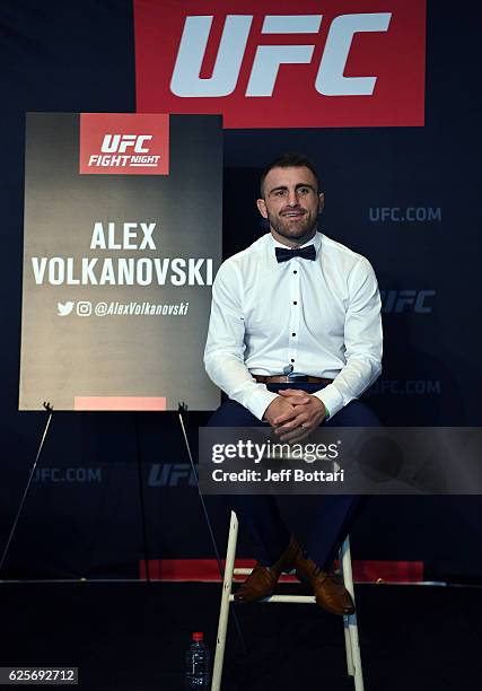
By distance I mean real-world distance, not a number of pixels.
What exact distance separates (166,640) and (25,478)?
48.0 inches

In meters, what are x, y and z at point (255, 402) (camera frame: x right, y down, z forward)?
(0.05, 0.18, 2.62)

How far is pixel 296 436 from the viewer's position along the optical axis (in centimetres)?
258

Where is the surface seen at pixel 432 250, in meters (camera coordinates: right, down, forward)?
(0.86, -0.43, 3.77)

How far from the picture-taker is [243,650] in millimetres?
2863

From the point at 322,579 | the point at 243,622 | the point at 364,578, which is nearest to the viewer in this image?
the point at 322,579

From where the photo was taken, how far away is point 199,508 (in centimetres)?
386

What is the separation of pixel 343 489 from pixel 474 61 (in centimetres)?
223

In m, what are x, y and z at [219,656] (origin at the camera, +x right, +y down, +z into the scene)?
(-0.06, 0.93, 2.51)

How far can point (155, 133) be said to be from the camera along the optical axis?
3.22 m

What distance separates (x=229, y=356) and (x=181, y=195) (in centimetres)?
76

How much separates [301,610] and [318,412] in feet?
3.68

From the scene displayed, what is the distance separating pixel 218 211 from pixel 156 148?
1.12ft

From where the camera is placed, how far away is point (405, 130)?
148 inches

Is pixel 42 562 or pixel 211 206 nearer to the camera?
pixel 211 206

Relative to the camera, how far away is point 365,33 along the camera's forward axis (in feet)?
12.4

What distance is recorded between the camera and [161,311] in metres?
3.21

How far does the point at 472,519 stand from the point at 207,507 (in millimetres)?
1196

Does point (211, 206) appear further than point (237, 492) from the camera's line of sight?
Yes

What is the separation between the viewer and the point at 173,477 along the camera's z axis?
3.85 meters

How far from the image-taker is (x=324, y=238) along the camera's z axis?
302 centimetres

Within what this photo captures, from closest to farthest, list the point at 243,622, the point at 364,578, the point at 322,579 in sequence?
1. the point at 322,579
2. the point at 243,622
3. the point at 364,578

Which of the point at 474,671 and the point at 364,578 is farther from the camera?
the point at 364,578
